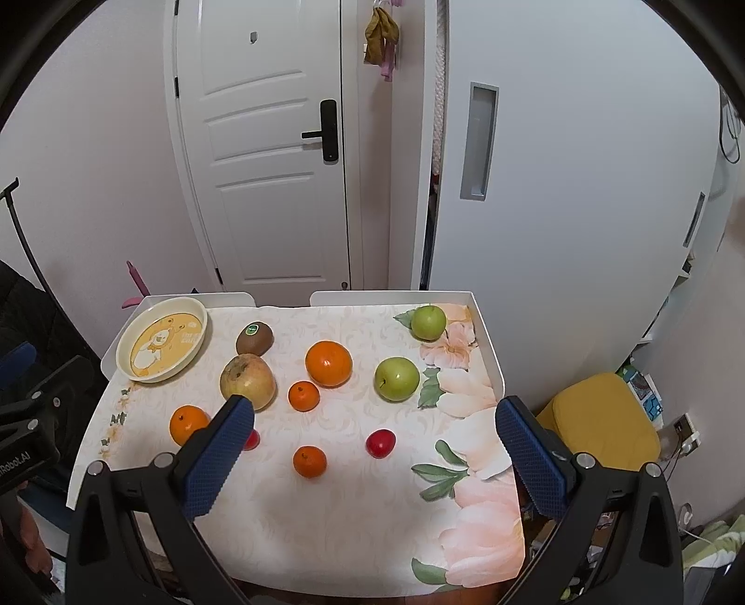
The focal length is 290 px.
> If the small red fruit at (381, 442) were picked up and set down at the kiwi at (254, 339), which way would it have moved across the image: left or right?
Left.
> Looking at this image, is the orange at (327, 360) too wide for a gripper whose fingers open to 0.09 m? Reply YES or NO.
NO.
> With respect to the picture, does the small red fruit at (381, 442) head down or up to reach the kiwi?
Up.
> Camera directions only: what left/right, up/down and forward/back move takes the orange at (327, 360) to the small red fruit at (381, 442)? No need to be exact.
Right: 0.06 m, down: 0.08 m and back: 0.06 m.
